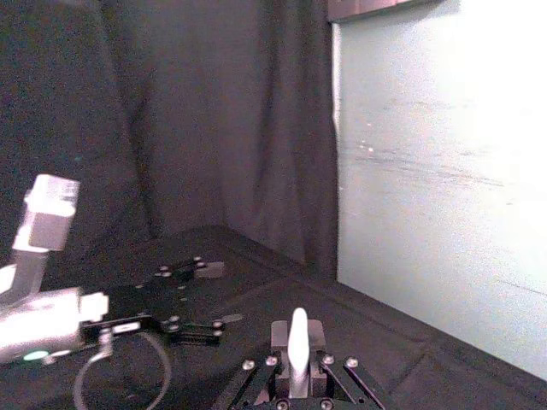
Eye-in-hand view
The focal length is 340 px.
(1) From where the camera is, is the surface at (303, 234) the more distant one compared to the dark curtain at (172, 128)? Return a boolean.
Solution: true
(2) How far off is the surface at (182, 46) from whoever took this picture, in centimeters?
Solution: 71.2
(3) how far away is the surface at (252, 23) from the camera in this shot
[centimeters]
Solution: 74.3
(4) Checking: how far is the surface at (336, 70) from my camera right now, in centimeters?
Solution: 83.5
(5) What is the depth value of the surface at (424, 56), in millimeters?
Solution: 677
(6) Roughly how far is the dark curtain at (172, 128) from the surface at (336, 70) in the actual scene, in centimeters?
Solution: 42.5
